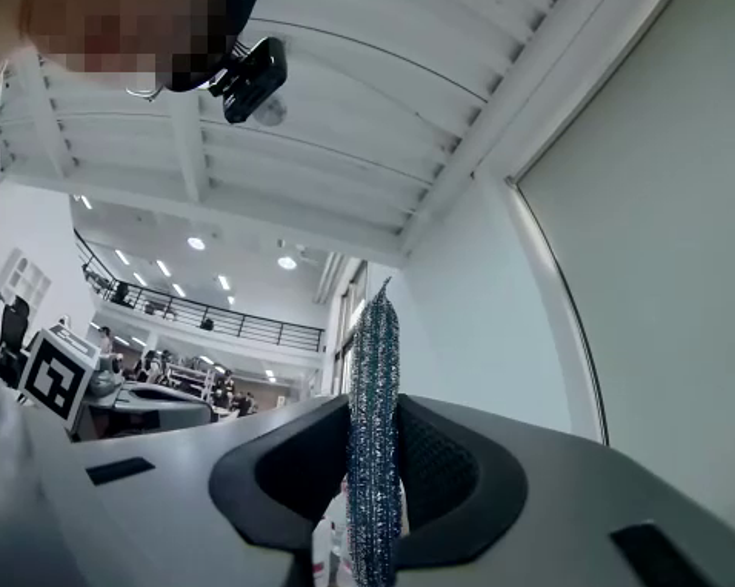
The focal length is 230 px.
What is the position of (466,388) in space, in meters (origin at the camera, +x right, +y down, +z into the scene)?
(0.515, 0.504, 1.127)

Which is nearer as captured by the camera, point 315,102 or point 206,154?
point 315,102

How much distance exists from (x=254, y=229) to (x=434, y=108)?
67.31 inches

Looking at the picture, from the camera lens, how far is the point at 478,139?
4.028 ft

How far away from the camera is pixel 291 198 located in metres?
1.93

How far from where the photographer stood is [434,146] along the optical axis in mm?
1466

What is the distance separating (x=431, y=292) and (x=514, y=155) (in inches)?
43.60

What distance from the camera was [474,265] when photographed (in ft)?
4.22

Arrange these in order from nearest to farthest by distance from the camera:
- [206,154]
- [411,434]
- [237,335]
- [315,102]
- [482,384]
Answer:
[411,434] < [482,384] < [315,102] < [206,154] < [237,335]

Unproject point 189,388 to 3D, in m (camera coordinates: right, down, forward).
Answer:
(-4.186, 2.272, 4.627)

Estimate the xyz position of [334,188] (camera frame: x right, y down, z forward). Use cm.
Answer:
(-28.5, -88.4, 183.9)

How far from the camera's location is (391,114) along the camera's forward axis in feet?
4.18

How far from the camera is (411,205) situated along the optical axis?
1.95m

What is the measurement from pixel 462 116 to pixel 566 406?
170.5cm

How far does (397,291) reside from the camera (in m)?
2.34

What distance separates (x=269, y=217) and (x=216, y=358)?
558.9 cm

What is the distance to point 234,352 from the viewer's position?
5.81 m

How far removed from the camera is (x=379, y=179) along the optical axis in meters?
1.73

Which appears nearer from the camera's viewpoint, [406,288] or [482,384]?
[482,384]

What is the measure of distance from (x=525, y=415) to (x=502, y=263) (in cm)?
71.4

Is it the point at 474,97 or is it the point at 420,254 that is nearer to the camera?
the point at 474,97

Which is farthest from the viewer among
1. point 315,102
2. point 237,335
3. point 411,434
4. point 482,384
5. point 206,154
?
point 237,335

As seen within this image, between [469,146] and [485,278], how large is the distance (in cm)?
92.4
